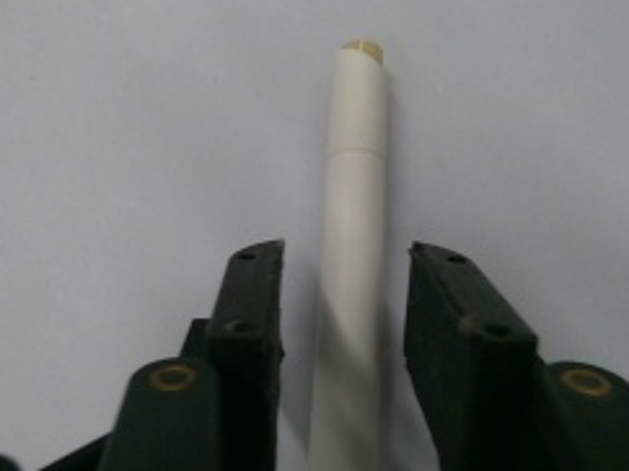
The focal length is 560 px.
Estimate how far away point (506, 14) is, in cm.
13.9
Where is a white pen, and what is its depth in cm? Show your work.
Pixel: (345, 456)
Edge pixels: (322, 298), (379, 300)
Apparent span = sqrt((379 - 322)^2 + (300 - 298)^2) = 57 px
True span ≈ 1.1 cm
Distance = focal length * true span / apparent span = 560 * 1.1 / 57 = 10.8 cm
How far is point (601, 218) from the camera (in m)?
0.121
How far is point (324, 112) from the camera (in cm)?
13.4
